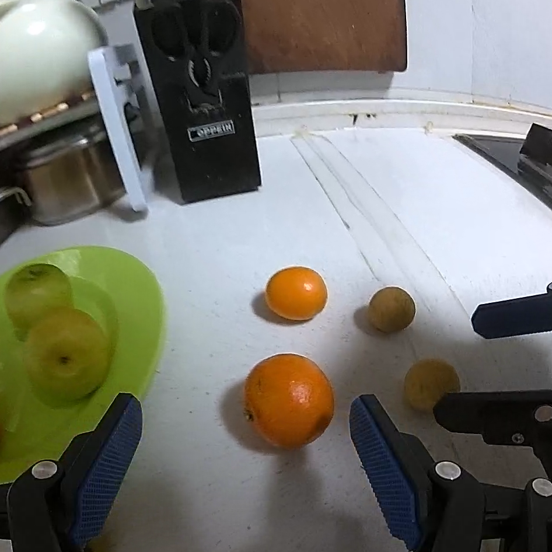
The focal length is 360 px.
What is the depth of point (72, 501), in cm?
6.5
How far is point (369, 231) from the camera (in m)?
0.273
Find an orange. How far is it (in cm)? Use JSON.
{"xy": [286, 392], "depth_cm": 13.6}
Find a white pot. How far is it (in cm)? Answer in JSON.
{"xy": [31, 42], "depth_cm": 19.7}
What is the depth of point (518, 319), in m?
0.134
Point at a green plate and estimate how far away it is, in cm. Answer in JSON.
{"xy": [111, 285], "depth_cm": 24.2}
